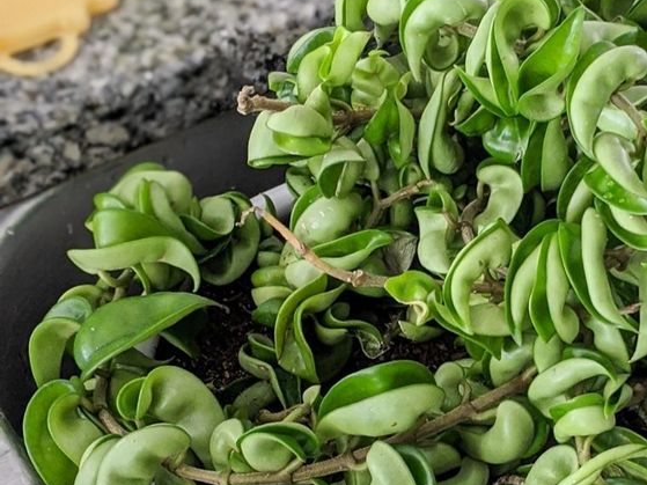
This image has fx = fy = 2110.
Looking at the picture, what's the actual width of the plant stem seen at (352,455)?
0.6 centimeters.
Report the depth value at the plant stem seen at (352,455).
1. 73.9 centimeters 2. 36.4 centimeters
1
